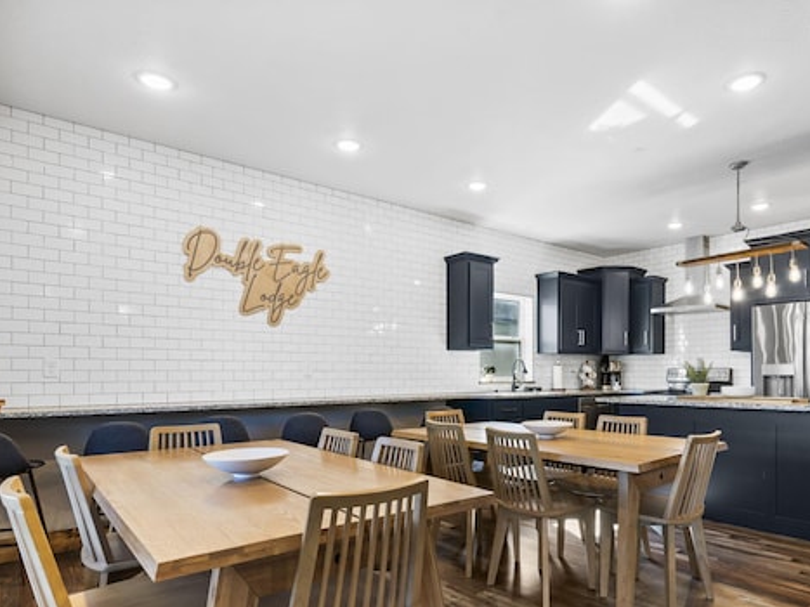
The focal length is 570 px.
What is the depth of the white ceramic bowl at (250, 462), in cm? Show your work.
Edge pixels: (203, 461), (288, 452)
True size ≈ 33.8 cm
Apparent size = sqrt((288 - 203)^2 + (461 - 452)^2) = 85 px
Depth = focal length * true size / apparent size = 570 * 33.8 / 85 = 226.7 cm
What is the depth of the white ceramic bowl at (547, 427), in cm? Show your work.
Edge pixels: (523, 426), (571, 423)
True size ≈ 29.5 cm
Apparent size = sqrt((571 - 523)^2 + (426 - 423)^2) = 48 px
Depth = focal length * true size / apparent size = 570 * 29.5 / 48 = 350.3 cm
